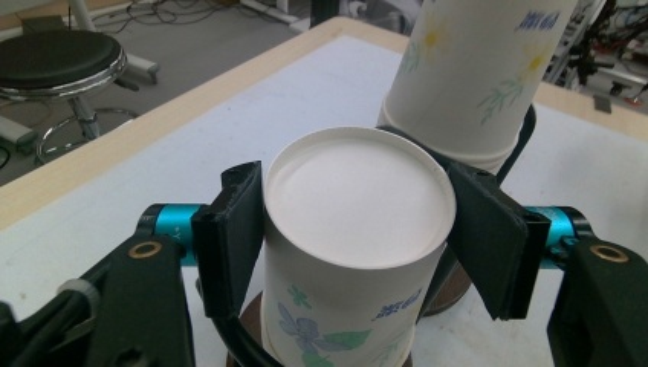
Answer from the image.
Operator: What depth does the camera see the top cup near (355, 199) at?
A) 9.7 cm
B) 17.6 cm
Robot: A)
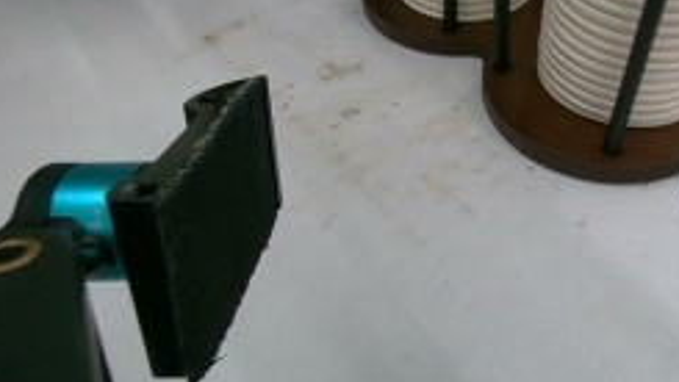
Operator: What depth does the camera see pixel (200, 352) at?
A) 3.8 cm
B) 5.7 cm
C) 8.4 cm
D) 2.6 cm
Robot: C)
